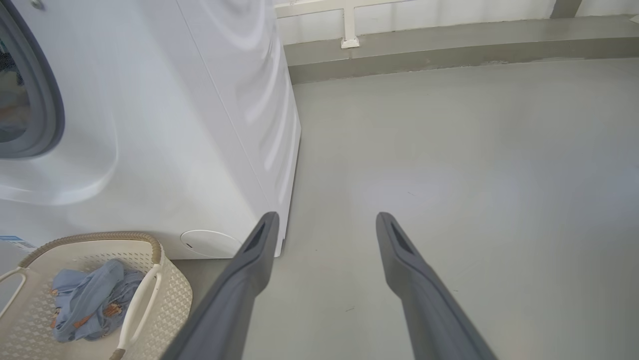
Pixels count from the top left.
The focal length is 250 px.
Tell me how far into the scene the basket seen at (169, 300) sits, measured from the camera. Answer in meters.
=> 0.358 meters
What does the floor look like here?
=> It's a smooth, plain grey floor with a slight sheen.
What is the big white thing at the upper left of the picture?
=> It's a front-loading washing machine or dryer with a round door.
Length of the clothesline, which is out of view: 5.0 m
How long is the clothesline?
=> The clothesline is 5.0 m long.
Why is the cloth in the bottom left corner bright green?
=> It isn't green; the cloth there is mostly a greyish blue.
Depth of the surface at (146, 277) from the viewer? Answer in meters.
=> 0.315 meters
